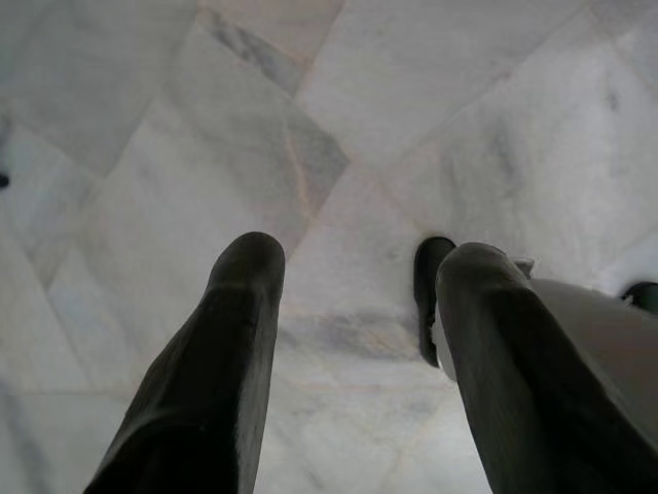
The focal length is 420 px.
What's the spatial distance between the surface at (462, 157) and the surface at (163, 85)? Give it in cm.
It's about 47.7 cm.
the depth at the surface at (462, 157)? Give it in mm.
Somewhere near 620 mm.
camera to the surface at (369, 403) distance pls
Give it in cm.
I'd say 65.7 cm.
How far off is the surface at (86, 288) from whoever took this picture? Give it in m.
0.698 m.
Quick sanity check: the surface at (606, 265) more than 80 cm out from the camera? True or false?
False
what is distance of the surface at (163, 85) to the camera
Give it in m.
Maybe 0.659 m.
